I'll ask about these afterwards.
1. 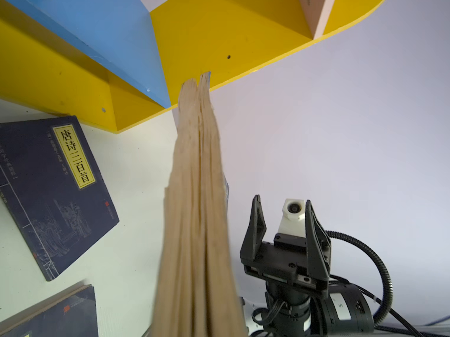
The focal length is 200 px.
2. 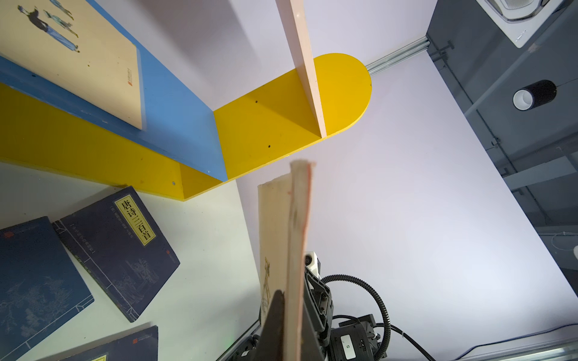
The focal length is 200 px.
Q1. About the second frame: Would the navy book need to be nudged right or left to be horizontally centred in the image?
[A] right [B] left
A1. [A]

